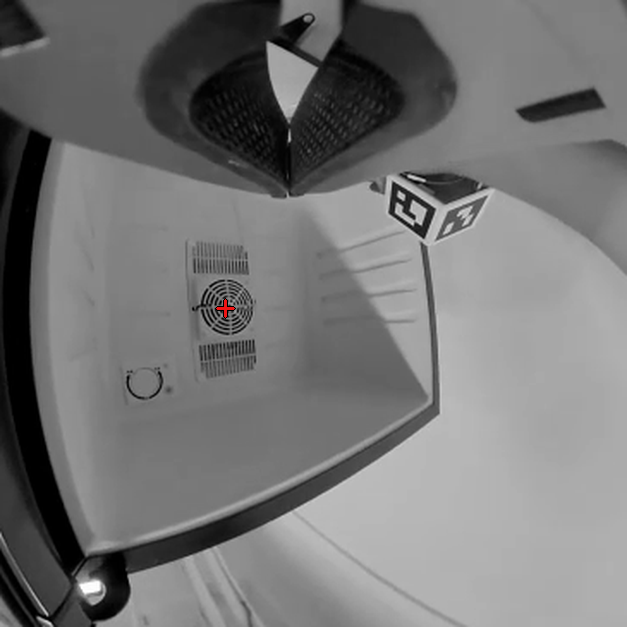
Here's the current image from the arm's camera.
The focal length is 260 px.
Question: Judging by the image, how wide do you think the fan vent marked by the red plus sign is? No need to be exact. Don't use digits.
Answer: eight centimetres

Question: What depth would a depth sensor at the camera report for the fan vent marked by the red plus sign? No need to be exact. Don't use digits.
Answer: thirty-five centimetres

